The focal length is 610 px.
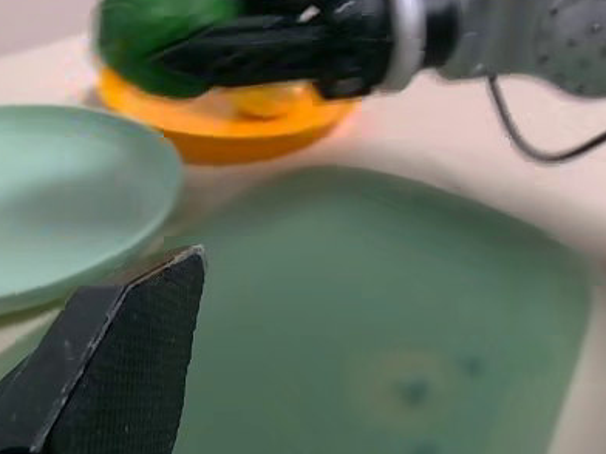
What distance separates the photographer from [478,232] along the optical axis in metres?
0.34

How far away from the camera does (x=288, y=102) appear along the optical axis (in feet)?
1.44

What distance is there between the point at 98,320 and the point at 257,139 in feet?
1.10

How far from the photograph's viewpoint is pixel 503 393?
24.8cm

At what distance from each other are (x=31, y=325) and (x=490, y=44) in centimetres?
25.0

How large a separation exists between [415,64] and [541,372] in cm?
15.4

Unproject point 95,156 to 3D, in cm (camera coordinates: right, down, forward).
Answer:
(-12.6, -4.3, 38.6)

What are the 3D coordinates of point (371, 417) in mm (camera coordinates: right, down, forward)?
(27, 74, 237)

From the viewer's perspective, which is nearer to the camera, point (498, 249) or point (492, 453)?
point (492, 453)

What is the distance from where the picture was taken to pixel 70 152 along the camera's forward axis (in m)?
0.39

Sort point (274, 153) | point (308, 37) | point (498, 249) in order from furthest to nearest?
point (274, 153)
point (498, 249)
point (308, 37)

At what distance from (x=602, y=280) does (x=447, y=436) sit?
0.452ft

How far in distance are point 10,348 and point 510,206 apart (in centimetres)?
27.6

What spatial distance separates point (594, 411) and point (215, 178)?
25.0cm

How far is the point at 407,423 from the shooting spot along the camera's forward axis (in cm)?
23.5

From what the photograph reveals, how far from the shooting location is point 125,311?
75mm

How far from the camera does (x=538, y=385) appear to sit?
9.95 inches

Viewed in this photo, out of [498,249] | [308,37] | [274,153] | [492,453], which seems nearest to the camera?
[492,453]

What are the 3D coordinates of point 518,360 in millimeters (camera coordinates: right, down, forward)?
(95, 59, 263)

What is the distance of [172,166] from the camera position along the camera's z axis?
14.11 inches

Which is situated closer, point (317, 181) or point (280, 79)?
point (280, 79)

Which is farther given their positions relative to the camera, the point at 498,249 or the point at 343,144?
the point at 343,144

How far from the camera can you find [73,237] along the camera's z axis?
0.32 meters
